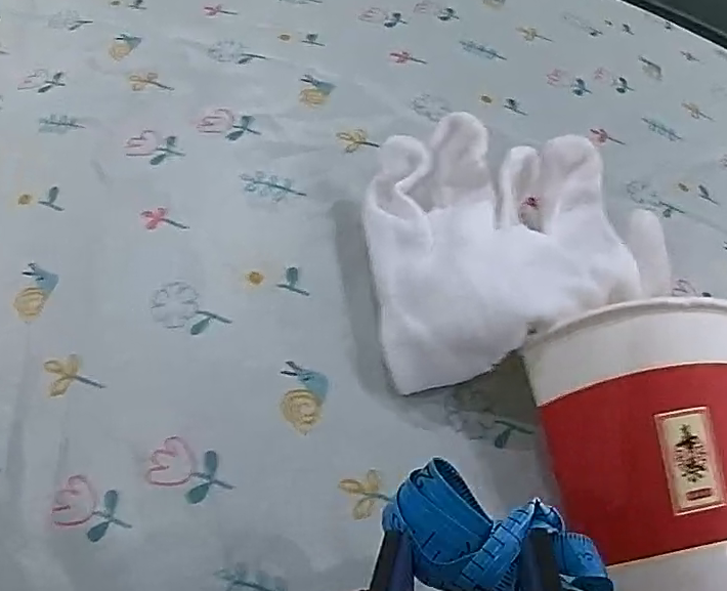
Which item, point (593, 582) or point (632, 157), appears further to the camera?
point (632, 157)

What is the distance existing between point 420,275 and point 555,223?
5.2 cm

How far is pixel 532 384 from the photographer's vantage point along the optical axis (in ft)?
0.573

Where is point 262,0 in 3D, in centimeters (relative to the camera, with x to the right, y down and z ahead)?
(-5.5, -14.9, 29.2)

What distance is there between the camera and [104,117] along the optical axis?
23.4 centimetres

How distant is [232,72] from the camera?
0.256 m

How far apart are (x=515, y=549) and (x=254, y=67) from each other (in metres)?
0.223

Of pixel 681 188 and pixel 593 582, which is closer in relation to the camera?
pixel 593 582

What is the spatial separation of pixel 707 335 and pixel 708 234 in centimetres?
11.7

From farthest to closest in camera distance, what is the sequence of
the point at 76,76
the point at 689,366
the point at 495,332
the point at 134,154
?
1. the point at 76,76
2. the point at 134,154
3. the point at 495,332
4. the point at 689,366

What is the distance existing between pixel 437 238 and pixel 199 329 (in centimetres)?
7.8

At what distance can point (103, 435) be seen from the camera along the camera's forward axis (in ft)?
0.543

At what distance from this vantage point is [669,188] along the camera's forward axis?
0.254 metres

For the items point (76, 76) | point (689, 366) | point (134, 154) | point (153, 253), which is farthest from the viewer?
point (76, 76)

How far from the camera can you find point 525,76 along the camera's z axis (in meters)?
0.283

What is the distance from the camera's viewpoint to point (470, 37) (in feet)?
0.968

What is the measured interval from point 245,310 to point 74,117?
0.121 meters

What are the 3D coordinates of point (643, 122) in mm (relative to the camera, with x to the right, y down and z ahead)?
(133, -89, 280)

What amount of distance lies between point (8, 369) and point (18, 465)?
3.1 cm

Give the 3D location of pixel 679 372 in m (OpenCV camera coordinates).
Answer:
(0.080, 0.018, 0.145)

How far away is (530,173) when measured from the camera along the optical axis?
0.694 feet

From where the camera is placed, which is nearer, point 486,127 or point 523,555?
point 523,555

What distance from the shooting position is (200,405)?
6.87 inches
